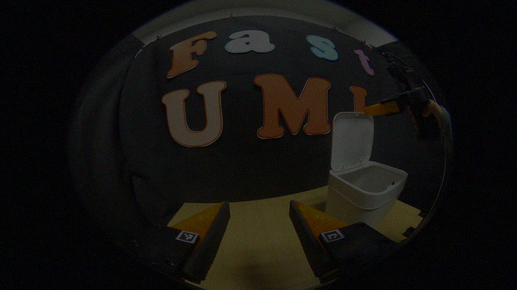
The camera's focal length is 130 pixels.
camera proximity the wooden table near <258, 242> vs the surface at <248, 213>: The wooden table near <258, 242>
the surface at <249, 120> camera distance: 50.3 cm
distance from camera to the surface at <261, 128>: 51.4 cm
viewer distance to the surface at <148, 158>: 43.0 cm
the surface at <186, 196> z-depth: 55.7 cm
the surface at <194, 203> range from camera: 58.7 cm
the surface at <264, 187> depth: 59.5 cm
